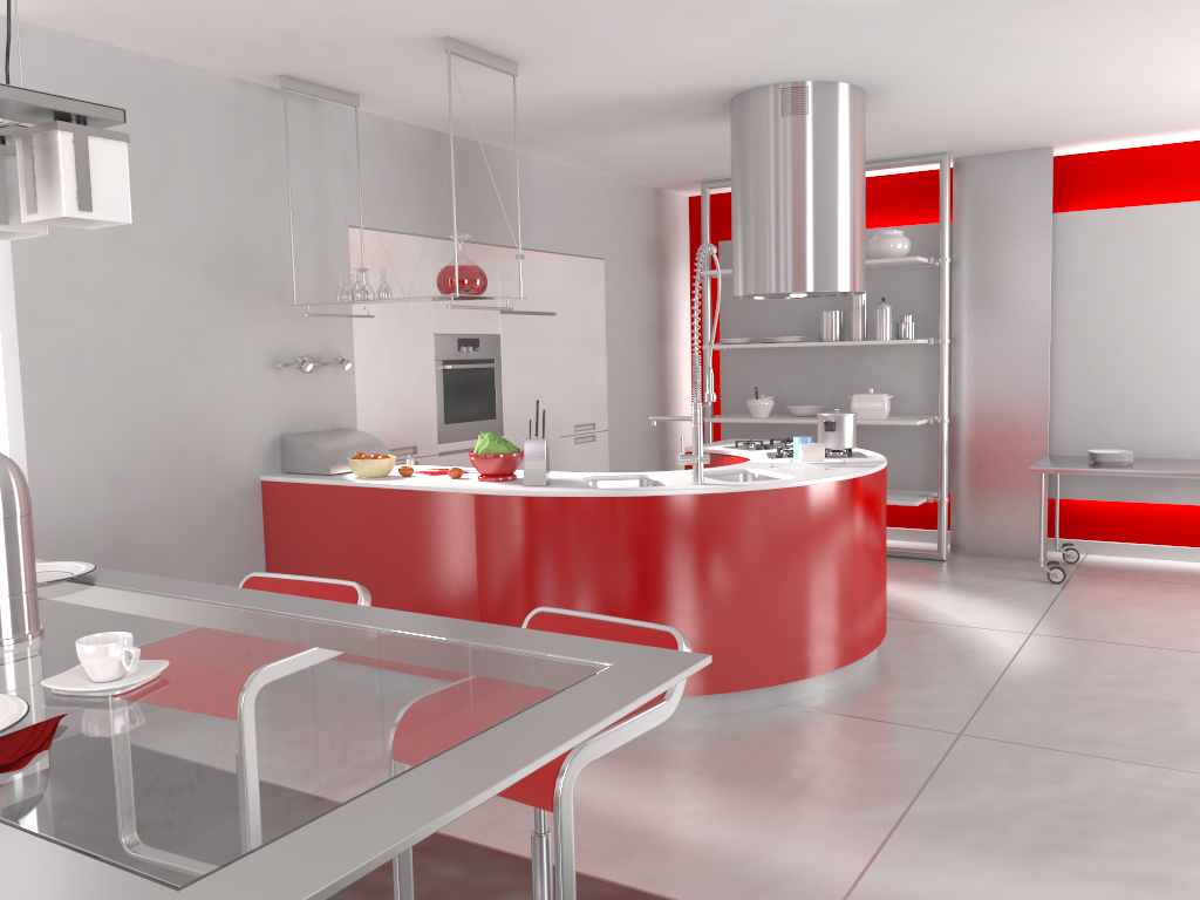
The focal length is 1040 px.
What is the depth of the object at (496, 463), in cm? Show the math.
Endpoints: (469, 457), (523, 456)
Actual size ≈ 22.0 cm
Size in the image = √((523 - 469)² + (457 - 456)²) = 54 px
Distance = focal length · actual size / size in the image = 1040 · 22.0 / 54 = 423.7 cm
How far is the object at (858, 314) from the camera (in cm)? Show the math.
Endpoints: (858, 292), (858, 340)
Actual size ≈ 31.5 cm
Size in the image = 340 - 292 = 48 px
Distance = focal length · actual size / size in the image = 1040 · 31.5 / 48 = 682.5 cm
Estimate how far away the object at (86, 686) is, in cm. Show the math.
Endpoints: (41, 684), (159, 674)
Actual size ≈ 14.3 cm
Size in the image = √((159 - 41)² + (684 - 674)²) = 118 px
Distance = focal length · actual size / size in the image = 1040 · 14.3 / 118 = 126.0 cm
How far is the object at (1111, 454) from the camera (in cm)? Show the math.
Endpoints: (1088, 454), (1133, 454)
Actual size ≈ 26.1 cm
Size in the image = 1133 - 1088 = 45 px
Distance = focal length · actual size / size in the image = 1040 · 26.1 / 45 = 603.2 cm
